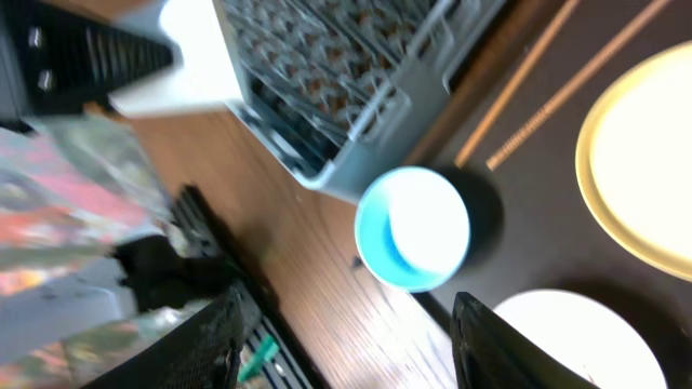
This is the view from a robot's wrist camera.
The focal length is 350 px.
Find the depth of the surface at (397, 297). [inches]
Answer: 15.5 inches
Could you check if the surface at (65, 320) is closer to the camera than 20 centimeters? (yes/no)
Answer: No
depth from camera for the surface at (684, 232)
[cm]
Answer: 26.6 centimeters
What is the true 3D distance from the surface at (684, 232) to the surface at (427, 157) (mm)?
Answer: 221 millimeters
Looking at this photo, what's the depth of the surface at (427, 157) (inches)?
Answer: 15.5 inches
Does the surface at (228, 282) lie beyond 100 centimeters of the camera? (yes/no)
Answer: No
